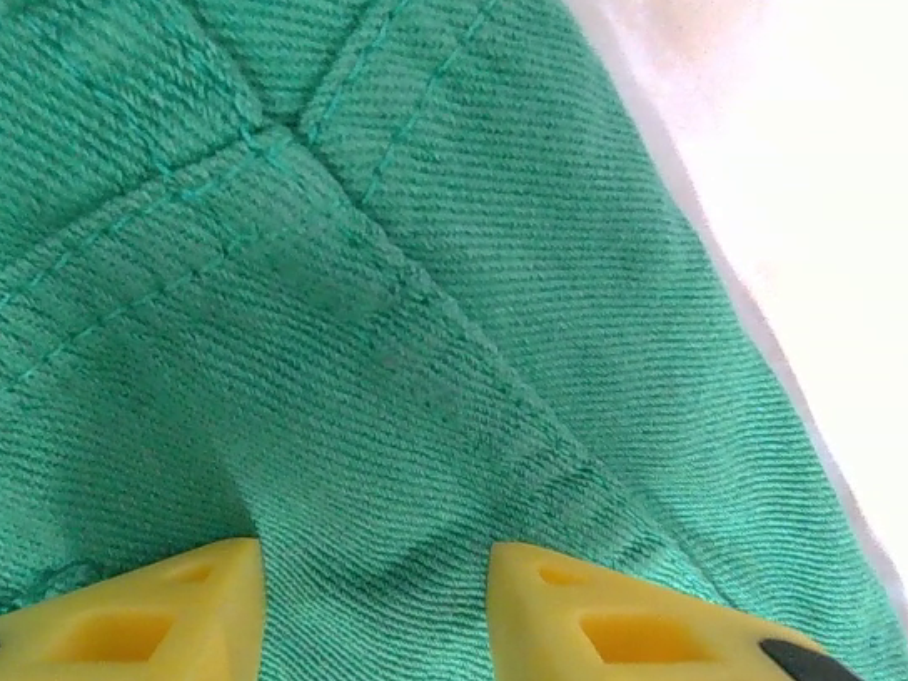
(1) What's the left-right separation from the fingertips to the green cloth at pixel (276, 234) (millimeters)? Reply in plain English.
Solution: To be in line with the green cloth, the fingertips should slide 14 mm left.
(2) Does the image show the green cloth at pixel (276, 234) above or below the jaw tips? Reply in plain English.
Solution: The green cloth at pixel (276, 234) appears above the jaw tips in the image.
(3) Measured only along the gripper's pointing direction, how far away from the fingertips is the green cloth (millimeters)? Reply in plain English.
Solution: To be level with the green cloth, the gripper must still advance 15 mm.
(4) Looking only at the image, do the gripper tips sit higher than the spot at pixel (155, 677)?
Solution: Yes.
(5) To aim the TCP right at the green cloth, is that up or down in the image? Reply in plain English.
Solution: For pointing at the green cloth, the required shift in the wrist image is up.
